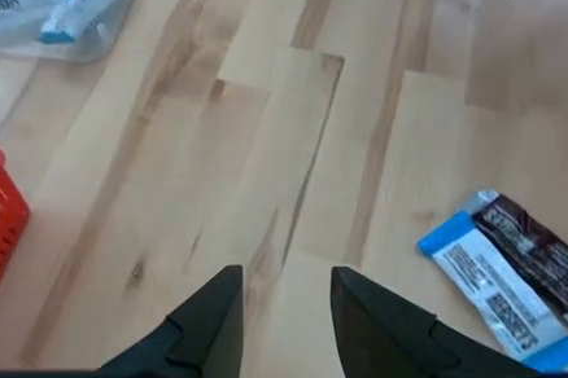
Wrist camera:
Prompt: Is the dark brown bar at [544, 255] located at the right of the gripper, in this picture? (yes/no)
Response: Yes

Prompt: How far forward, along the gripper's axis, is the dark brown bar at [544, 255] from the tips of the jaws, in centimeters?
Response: The dark brown bar at [544, 255]: 11.4 centimeters.

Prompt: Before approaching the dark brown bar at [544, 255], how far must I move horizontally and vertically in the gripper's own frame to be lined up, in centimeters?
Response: Go 15.3 centimeters right and 4.7 centimeters down.

